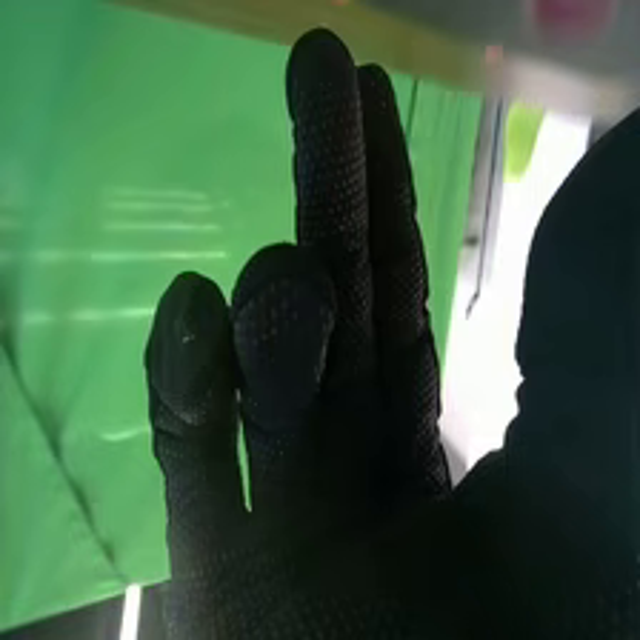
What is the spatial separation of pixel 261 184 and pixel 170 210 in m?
0.298

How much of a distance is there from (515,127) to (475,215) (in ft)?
1.584

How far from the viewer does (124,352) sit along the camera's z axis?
110.6 cm

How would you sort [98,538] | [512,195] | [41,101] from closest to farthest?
[41,101]
[98,538]
[512,195]

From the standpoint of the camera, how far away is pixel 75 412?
1082 millimetres

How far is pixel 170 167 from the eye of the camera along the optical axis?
1009 millimetres

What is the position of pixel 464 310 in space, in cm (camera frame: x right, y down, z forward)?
(129.9, -4.1, 296.5)

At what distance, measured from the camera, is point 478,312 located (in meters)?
2.890

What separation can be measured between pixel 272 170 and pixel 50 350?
77.9 cm

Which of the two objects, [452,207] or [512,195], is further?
[512,195]

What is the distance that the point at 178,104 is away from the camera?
0.972 meters

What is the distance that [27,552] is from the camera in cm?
108.2

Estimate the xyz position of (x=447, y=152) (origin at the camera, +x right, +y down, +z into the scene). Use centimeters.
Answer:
(51.5, -38.6, 133.5)

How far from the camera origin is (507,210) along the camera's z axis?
275.5 centimetres

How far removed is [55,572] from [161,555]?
1.103 ft

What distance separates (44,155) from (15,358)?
14.61 inches

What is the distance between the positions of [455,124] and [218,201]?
37.78 inches

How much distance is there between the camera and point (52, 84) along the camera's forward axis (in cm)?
85.8

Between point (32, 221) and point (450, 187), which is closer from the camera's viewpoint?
point (32, 221)

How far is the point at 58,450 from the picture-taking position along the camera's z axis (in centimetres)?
107.7

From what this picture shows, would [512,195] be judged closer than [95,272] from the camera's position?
No

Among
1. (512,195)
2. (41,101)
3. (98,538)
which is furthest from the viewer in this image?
(512,195)

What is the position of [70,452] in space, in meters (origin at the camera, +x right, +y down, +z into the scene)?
(-0.867, 0.260, 1.095)
